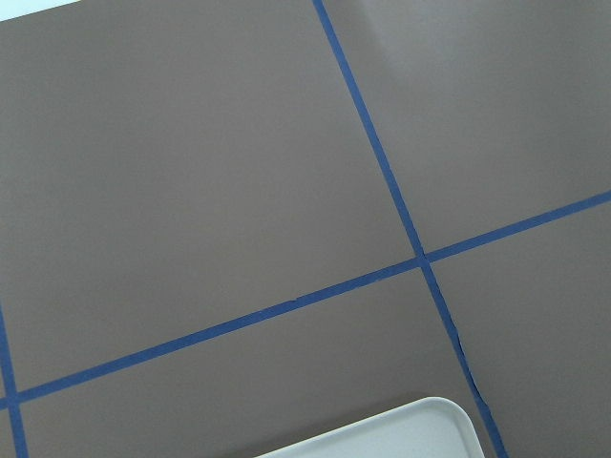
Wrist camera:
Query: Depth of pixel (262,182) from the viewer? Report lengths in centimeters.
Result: 45.4 centimeters.
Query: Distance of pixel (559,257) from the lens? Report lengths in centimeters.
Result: 44.5 centimeters.
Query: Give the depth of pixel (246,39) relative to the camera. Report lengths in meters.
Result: 0.494 meters.
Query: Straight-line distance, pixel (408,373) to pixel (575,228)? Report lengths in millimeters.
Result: 229 millimeters.
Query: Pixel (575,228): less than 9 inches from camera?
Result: No.
